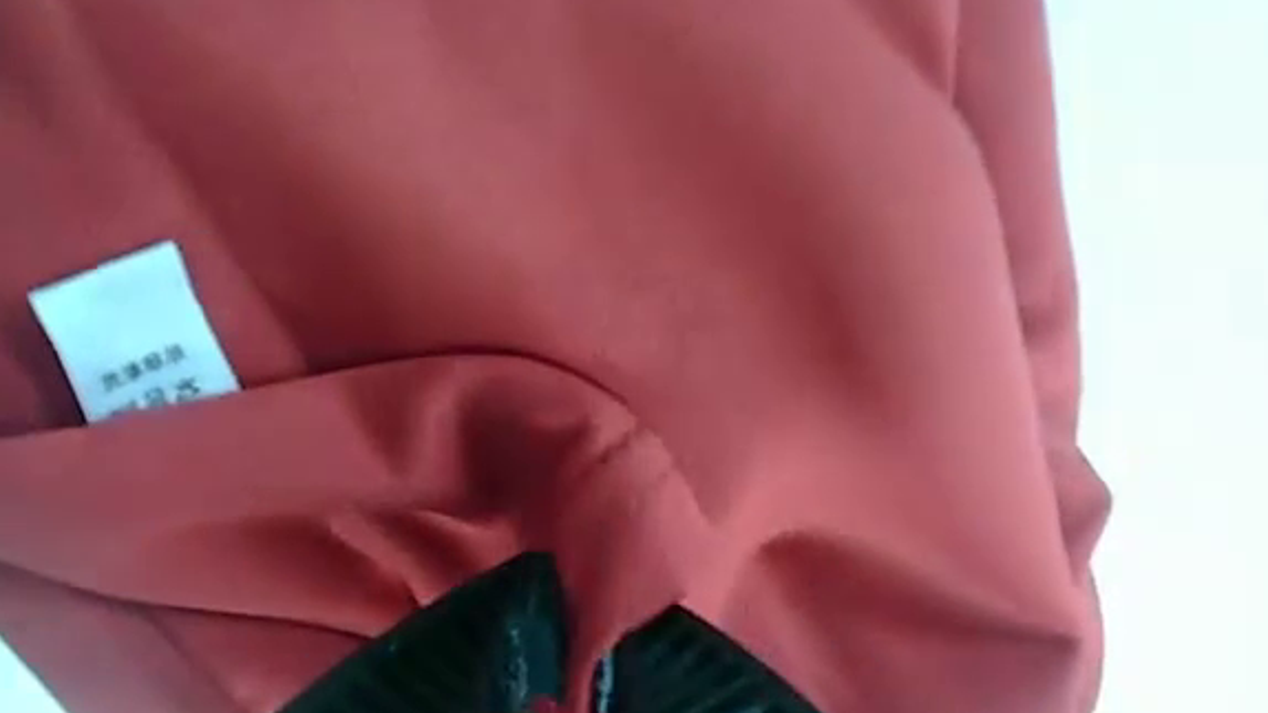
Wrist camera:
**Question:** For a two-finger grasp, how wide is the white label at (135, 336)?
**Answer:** 0.019 metres

